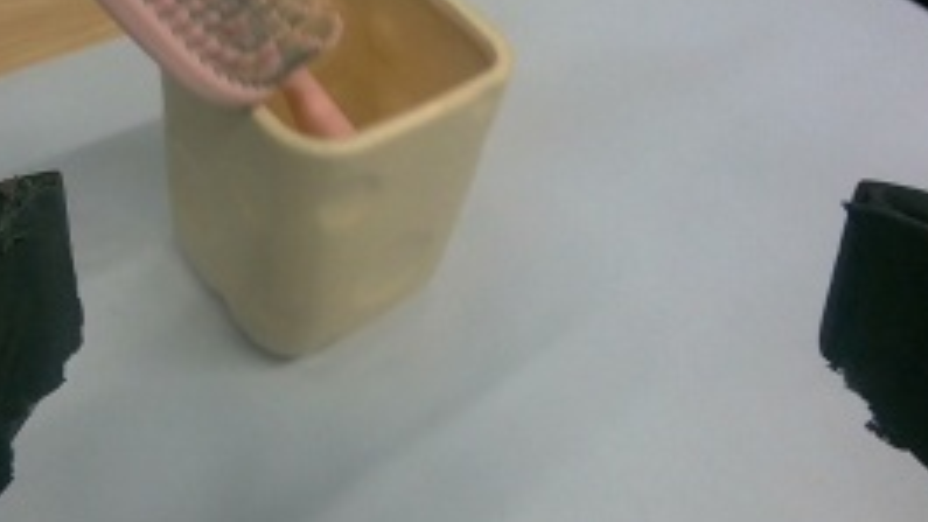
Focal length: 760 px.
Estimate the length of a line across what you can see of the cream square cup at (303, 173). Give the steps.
Physical size ≈ 12.5 cm
Edges: (207, 281), (457, 2)
Size in the image = √((457 - 207)² + (281 - 2)²) = 375 px
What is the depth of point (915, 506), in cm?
26.6
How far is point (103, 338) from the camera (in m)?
0.259
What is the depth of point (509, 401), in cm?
26.8
